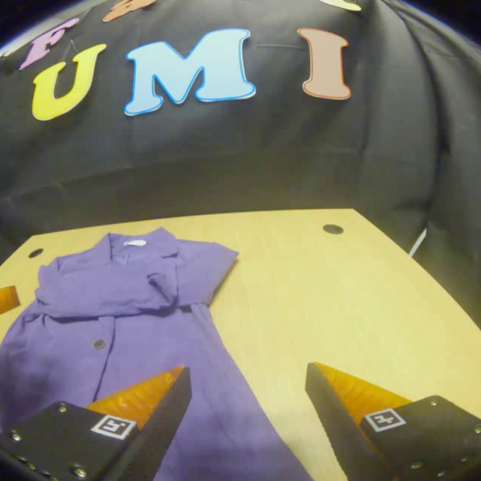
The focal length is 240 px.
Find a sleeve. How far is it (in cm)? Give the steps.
Pixel: (207, 259)
Opposite edges: (176, 272), (225, 276)
Size in the image = sqrt((225 - 176)^2 + (276 - 272)^2) = 49 px
Physical size ≈ 7.5 cm
Distance from the camera = focal length * physical size / size in the image = 240 * 7.5 / 49 = 36.7 cm
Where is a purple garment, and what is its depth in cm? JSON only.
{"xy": [124, 293], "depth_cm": 31.3}
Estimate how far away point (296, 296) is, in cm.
34.6
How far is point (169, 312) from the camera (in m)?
0.308
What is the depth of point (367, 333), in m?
0.273
